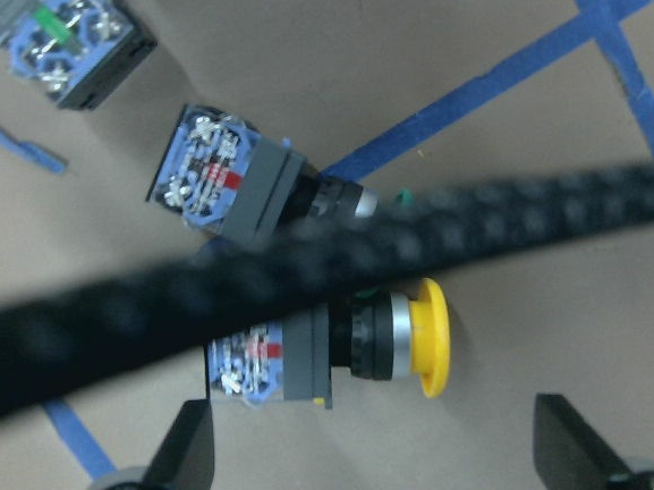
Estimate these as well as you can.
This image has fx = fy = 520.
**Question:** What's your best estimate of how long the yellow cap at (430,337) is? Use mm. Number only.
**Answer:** 40

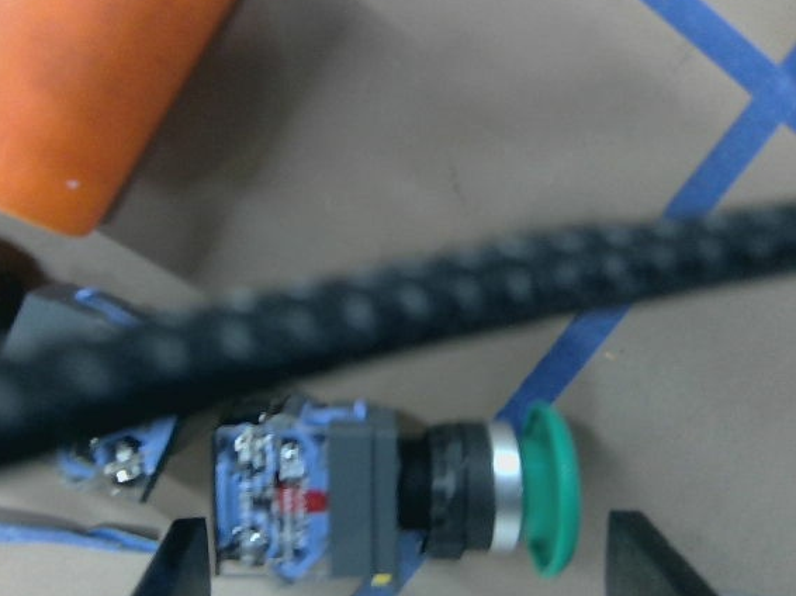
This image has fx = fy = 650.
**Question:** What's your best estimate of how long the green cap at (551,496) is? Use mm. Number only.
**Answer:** 39

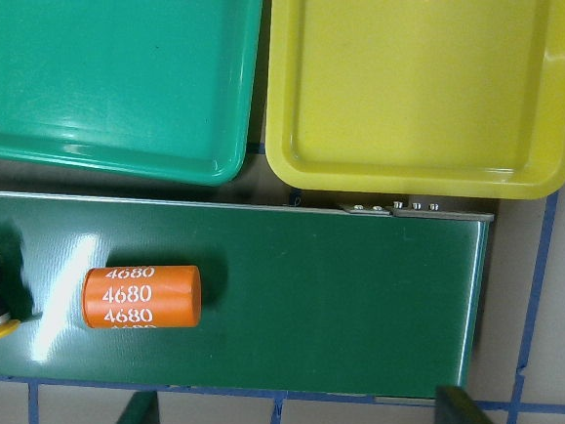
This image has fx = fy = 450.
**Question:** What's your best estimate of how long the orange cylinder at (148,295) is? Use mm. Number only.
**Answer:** 86

